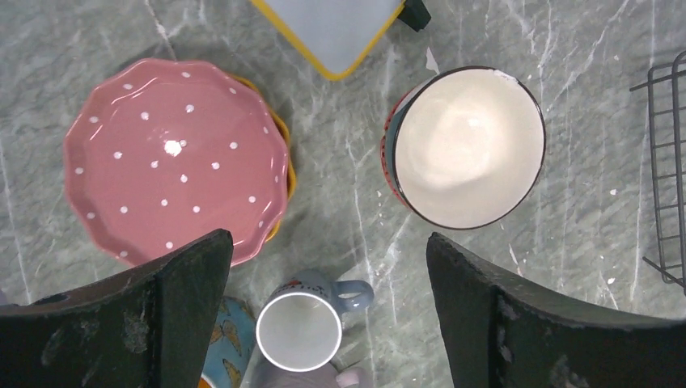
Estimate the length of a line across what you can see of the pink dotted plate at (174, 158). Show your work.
Physical size ≈ 19.8 cm
Edge pixels: (64, 162), (291, 162)
Size in pixels = 291 − 64 = 227 px
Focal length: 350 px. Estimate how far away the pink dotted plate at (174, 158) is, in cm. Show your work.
Depth = focal length × physical size / size in pixels = 350 × 19.8 / 227 = 30.5 cm
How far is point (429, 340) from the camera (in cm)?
37.5
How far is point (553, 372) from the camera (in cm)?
6.1
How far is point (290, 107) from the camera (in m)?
0.339
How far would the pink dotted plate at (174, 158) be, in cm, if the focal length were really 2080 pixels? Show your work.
Depth = focal length × physical size / size in pixels = 2080 × 19.8 / 227 = 181.4 cm
